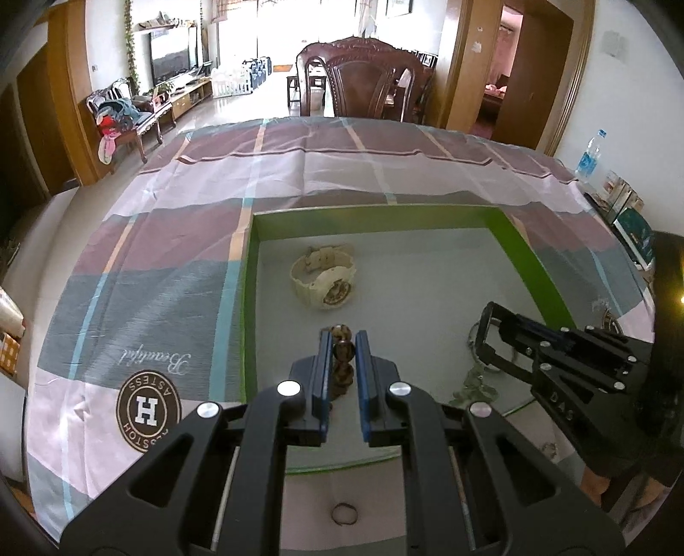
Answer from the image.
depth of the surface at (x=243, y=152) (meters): 0.45
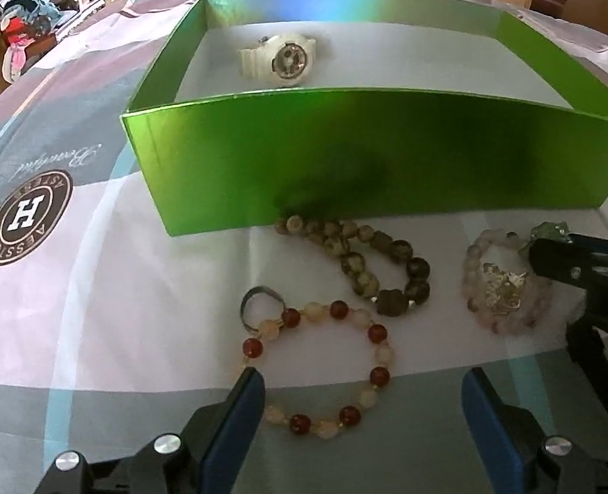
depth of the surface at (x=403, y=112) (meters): 0.13
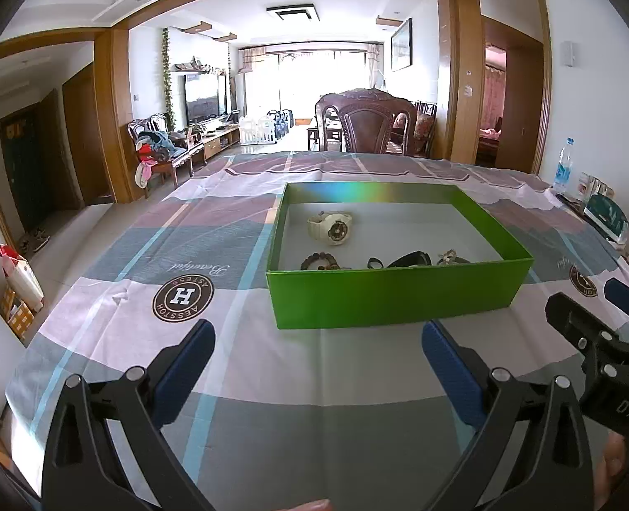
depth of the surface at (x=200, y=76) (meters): 3.41
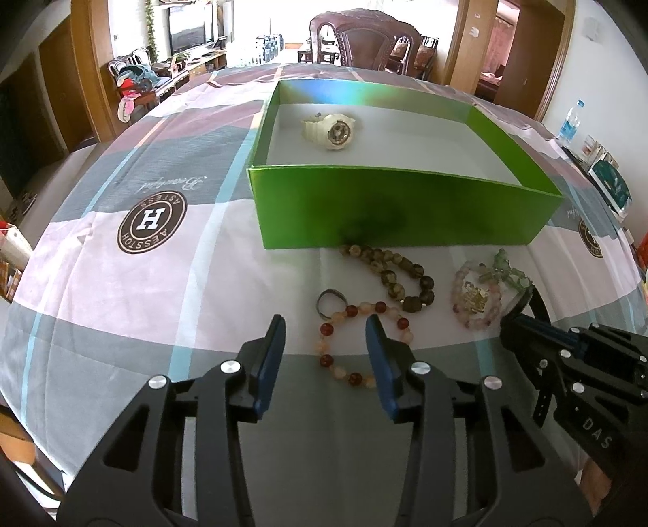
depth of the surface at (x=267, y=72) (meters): 0.51
